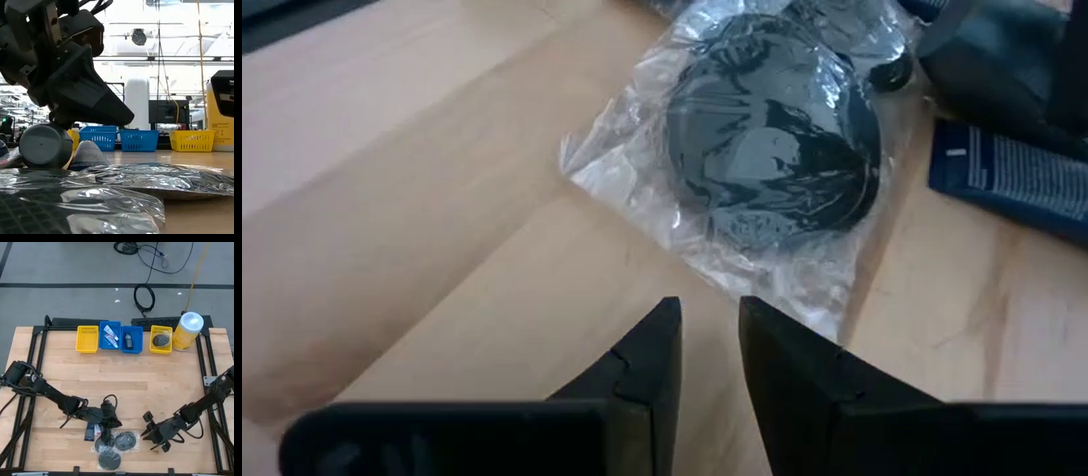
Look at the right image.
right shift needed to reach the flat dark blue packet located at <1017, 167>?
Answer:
yep
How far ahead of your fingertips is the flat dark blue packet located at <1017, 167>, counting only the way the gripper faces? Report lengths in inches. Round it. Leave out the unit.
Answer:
3
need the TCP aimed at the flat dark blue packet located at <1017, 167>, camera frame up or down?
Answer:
up
